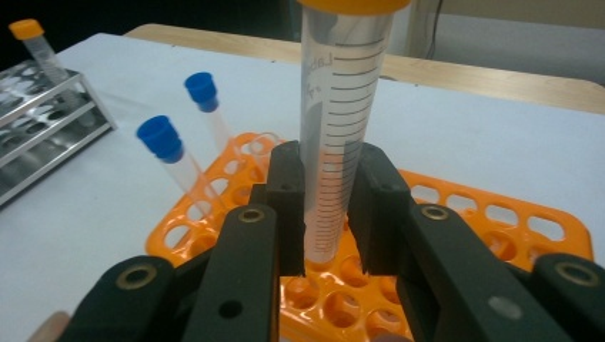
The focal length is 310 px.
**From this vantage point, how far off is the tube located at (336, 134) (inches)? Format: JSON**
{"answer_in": 2.7}

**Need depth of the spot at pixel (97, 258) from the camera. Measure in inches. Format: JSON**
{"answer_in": 9.8}

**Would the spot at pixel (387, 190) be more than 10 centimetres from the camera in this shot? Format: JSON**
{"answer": false}

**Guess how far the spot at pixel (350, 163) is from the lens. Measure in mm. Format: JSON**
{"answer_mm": 78}

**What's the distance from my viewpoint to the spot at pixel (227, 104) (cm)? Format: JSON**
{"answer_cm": 38.2}

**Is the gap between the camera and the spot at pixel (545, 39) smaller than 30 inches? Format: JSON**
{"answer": false}

